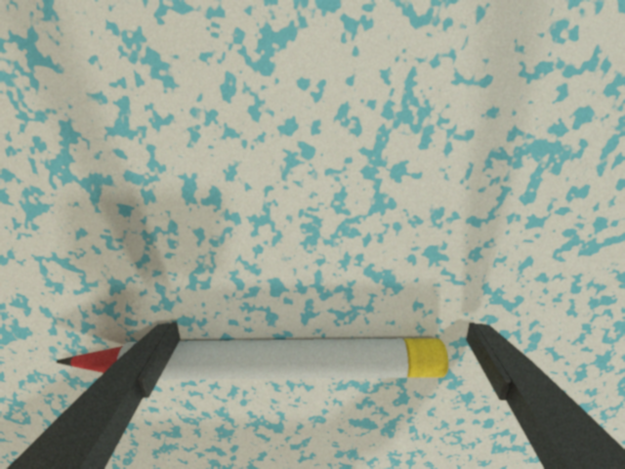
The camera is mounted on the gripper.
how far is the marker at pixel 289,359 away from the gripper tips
0.6 in
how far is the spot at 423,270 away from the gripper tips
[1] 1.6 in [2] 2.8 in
1
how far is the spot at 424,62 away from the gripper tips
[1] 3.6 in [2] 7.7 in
1
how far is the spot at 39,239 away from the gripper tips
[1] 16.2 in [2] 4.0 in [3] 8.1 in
2
